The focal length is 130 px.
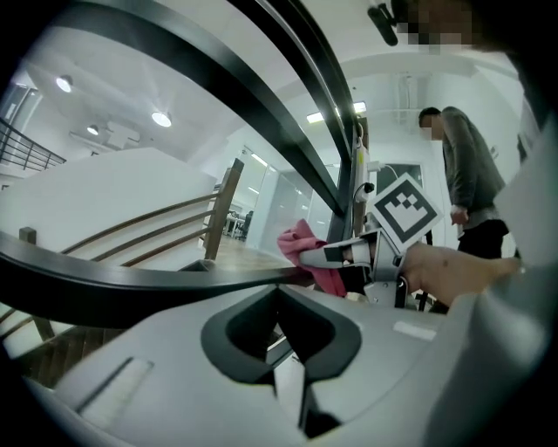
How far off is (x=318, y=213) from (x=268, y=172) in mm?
1689

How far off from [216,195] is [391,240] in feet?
4.724

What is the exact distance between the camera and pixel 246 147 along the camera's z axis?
8.900ft

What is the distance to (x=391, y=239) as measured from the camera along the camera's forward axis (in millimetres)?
107

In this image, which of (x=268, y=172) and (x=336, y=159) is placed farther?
(x=268, y=172)

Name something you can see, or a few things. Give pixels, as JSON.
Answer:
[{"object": "person", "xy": [466, 175]}]

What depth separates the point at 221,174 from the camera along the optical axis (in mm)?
2275

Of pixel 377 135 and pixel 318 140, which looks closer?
pixel 377 135

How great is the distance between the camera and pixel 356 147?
374 millimetres

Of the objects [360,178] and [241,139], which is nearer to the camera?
[360,178]

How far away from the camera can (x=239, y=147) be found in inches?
98.04

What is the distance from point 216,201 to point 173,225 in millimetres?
495

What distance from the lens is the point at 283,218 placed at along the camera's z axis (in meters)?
3.065

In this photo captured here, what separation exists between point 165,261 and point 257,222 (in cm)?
226.5

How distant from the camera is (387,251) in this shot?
11.0cm

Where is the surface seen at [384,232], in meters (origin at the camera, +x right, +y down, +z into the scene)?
(0.111, 0.011, 0.111)

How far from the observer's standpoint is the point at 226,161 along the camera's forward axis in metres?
2.316

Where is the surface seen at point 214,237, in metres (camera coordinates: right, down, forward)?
(-0.641, 0.152, 1.278)
